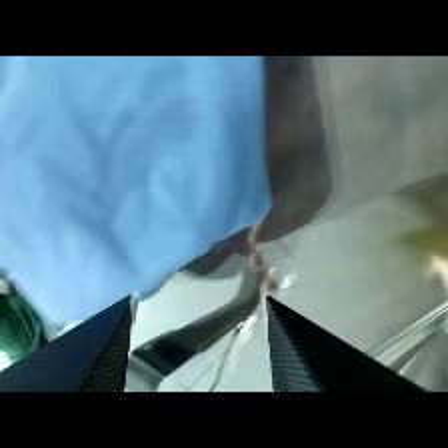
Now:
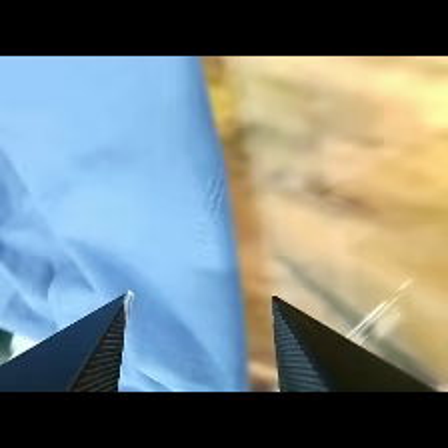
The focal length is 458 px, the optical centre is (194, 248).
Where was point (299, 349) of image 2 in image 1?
on the gripper
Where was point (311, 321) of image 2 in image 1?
on the gripper
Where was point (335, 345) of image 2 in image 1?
on the gripper
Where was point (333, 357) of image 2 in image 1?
on the gripper
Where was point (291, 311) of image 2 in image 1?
on the gripper
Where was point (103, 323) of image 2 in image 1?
on the gripper
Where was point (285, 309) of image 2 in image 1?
on the gripper
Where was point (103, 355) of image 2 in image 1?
on the gripper
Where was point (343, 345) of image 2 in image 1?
on the gripper
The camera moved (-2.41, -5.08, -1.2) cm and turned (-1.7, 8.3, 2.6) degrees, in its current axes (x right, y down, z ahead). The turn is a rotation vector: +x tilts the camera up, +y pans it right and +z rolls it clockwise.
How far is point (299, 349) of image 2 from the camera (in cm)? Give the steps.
In image 1: it moves with the camera, so can't triangulate
Estimated depth ≈ 16.0 cm
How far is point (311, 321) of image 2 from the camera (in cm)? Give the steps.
In image 1: it moves with the camera, so can't triangulate
Estimated depth ≈ 17.0 cm
